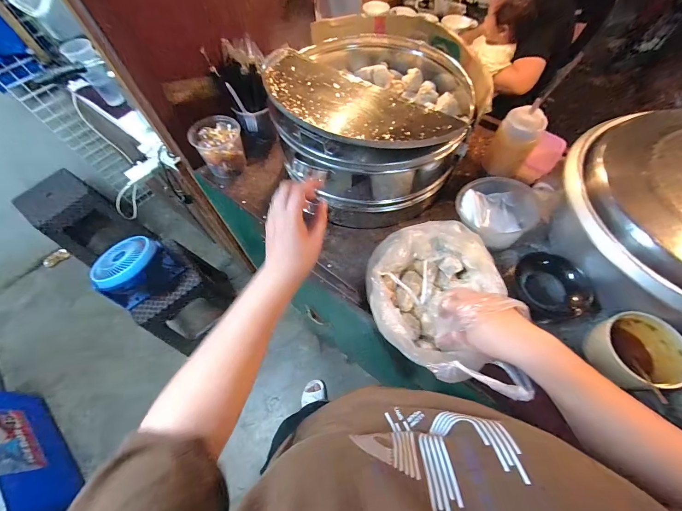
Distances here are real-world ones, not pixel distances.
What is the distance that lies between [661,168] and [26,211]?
2144mm

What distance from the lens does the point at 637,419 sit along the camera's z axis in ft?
0.984

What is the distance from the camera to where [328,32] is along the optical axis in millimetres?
668

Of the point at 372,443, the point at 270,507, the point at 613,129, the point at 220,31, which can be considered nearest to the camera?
the point at 270,507

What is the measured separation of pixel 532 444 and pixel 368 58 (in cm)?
85.9

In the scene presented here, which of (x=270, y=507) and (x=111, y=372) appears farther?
(x=111, y=372)

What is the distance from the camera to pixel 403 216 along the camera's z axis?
653 mm

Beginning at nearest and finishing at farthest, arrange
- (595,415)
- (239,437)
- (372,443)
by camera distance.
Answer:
(372,443), (595,415), (239,437)

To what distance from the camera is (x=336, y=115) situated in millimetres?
499

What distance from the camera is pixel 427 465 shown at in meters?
0.233

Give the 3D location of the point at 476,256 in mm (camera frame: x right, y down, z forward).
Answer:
(228, 2, 491)

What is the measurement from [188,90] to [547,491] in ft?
2.800

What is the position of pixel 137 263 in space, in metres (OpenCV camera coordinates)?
(-0.697, 0.026, 0.998)

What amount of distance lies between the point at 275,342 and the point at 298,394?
10.46 inches

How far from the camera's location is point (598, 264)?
465 millimetres

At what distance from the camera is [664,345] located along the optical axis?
0.452 m

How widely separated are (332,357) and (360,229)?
3.170 feet

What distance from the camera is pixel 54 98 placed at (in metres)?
1.317

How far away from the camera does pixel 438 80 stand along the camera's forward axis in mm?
743

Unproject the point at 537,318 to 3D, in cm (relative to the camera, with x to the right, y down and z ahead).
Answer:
(34.3, 11.1, 51.0)

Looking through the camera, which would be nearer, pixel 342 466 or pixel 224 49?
pixel 342 466

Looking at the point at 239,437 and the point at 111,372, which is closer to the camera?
the point at 239,437

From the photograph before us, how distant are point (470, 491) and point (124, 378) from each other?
181.1 centimetres
